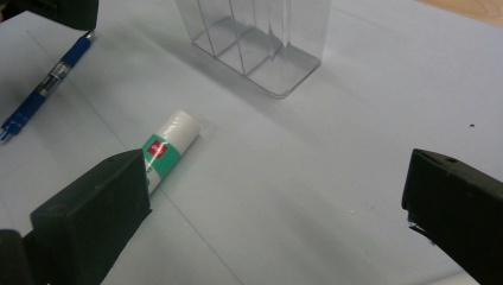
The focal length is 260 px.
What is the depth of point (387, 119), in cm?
19.3
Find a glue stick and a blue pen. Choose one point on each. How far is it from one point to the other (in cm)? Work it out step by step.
Glue stick: at (165, 147), depth ≈ 17.6 cm
Blue pen: at (18, 119), depth ≈ 22.9 cm
Offset in the image plane ≈ 15.2 cm
Depth offset = 22.9 - 17.6 = 5.3 cm
Straight-line distance = √(offset in the image plane² + depth offset²) = √(15.2² + 5.3²) = 16.1 cm
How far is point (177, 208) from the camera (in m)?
0.176
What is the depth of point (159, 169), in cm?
17.4
